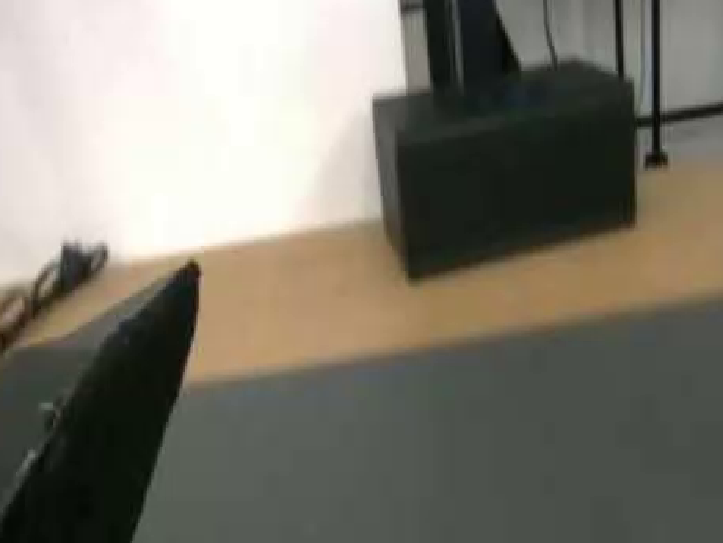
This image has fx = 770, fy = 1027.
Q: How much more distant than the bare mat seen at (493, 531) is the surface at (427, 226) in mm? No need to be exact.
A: 240
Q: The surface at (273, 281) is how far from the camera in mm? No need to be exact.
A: 664
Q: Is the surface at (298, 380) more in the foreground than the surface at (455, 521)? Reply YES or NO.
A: NO
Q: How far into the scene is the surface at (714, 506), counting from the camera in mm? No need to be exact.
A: 337
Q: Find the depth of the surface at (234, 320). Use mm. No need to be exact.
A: 609
